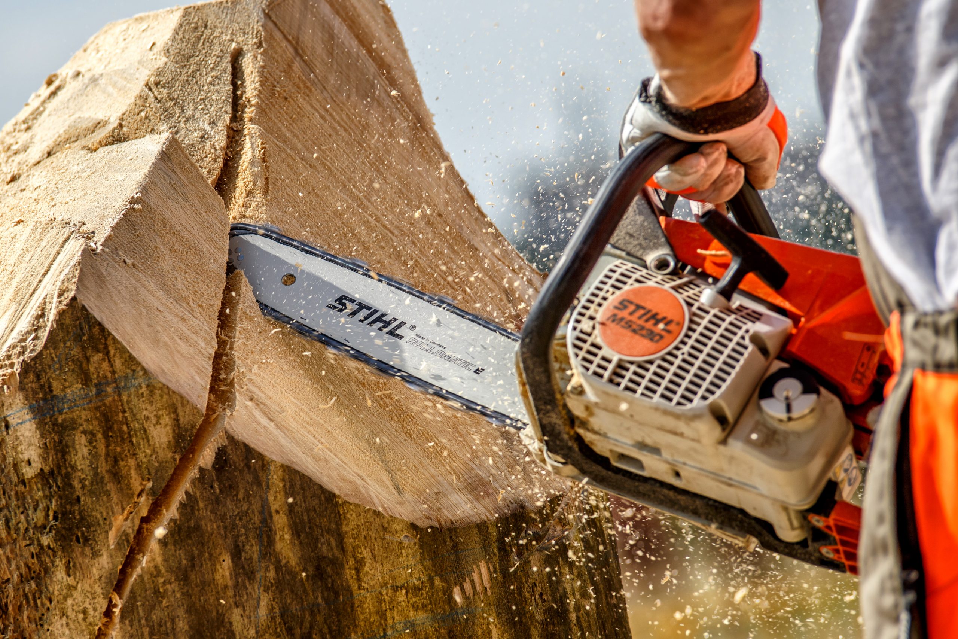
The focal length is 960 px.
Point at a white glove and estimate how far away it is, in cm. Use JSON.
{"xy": [719, 134], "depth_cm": 75.8}
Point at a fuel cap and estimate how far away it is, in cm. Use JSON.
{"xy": [789, 394], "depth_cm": 66.8}
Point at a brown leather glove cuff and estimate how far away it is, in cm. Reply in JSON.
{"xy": [712, 111], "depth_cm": 74.3}
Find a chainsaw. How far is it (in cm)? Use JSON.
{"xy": [641, 359], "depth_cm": 68.9}
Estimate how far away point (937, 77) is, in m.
0.533
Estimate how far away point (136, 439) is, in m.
0.855
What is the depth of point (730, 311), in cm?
70.9
